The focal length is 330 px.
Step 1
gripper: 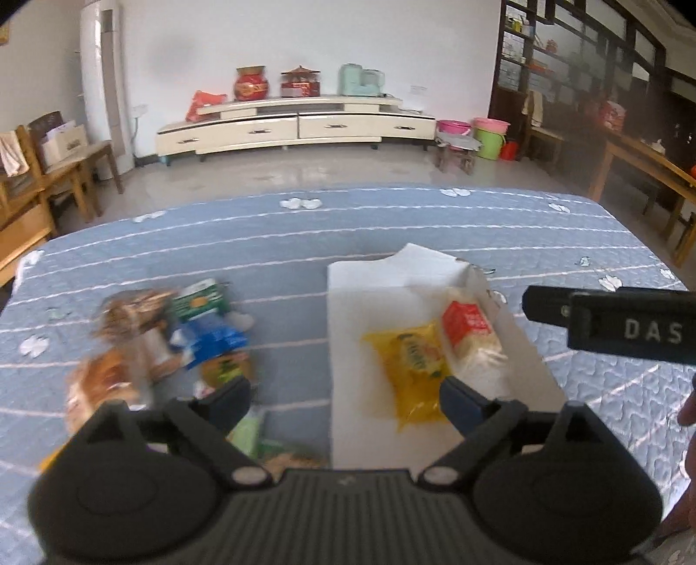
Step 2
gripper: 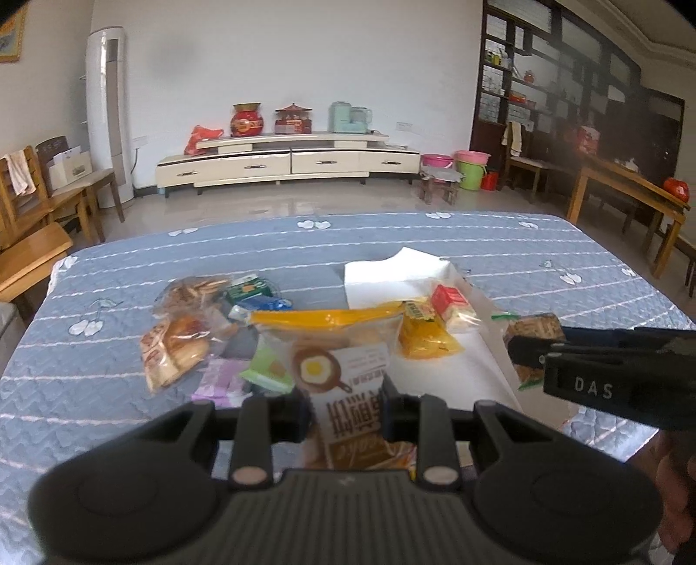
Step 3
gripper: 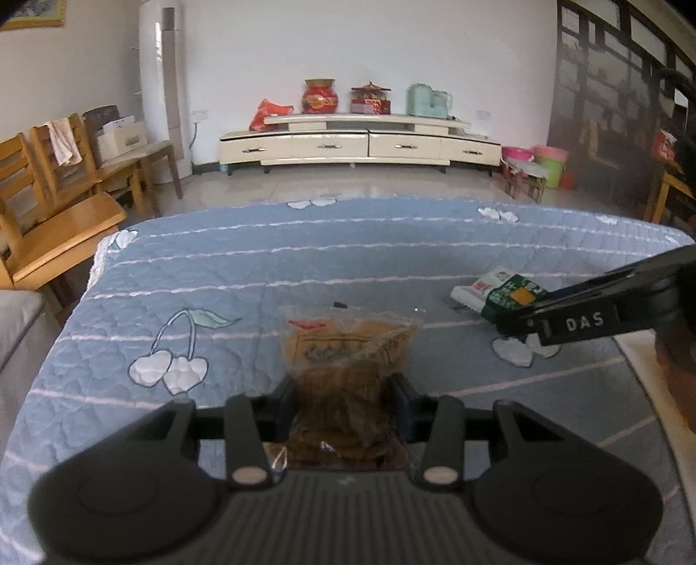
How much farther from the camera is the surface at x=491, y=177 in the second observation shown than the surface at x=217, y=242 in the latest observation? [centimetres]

245.9 cm.

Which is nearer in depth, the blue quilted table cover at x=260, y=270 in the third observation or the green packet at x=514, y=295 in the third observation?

The green packet.

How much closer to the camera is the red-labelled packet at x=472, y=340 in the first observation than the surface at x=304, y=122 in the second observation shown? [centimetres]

202.9 cm.

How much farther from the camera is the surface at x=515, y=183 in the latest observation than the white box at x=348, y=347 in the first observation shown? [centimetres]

167.8 cm.

